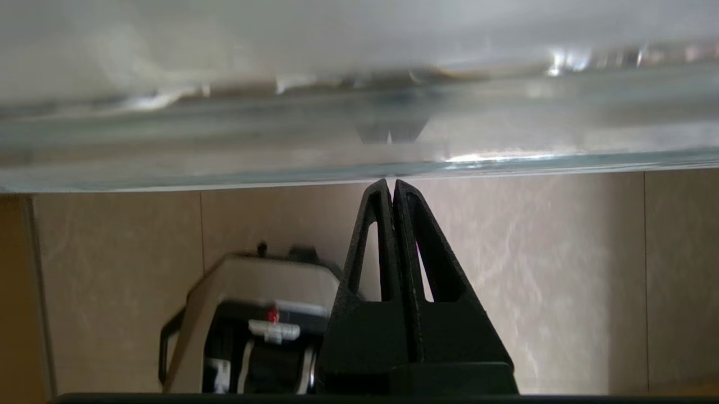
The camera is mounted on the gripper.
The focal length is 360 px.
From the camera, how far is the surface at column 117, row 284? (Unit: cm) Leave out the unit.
122.1

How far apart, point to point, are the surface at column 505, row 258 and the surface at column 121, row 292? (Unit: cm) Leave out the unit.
123.9

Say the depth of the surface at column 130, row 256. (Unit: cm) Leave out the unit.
120.1

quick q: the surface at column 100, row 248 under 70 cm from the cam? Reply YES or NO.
NO.

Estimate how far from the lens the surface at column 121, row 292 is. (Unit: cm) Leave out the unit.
122.2

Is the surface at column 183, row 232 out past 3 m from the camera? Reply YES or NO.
NO.

